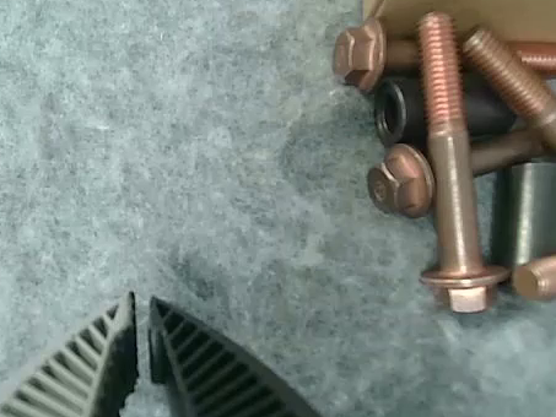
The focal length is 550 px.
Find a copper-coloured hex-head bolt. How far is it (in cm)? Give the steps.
Location: (400, 184)
Edge pixels: (400, 145), (400, 214)
Apparent size = 214 - 145 = 69 px
Physical size ≈ 1.6 cm
Distance from the camera = focal length · physical size / apparent size = 550 · 1.6 / 69 = 12.8 cm
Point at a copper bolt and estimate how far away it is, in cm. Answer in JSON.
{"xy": [521, 87], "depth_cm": 13.1}
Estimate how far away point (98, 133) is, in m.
0.147
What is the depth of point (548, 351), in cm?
13.5
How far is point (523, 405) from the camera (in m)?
0.133
